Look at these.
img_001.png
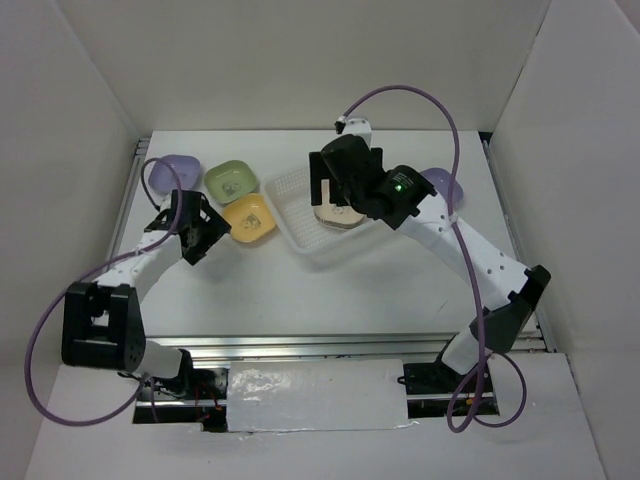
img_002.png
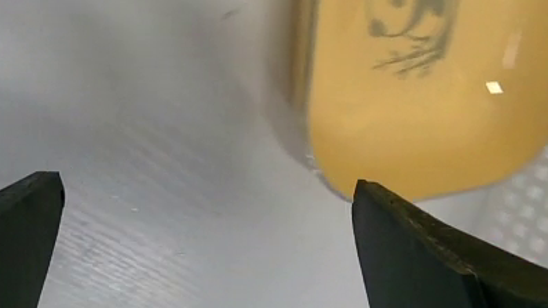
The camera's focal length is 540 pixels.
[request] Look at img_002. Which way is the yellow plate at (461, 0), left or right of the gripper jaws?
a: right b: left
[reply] a
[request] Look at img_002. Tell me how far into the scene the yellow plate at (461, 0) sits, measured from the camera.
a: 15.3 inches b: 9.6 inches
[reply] b
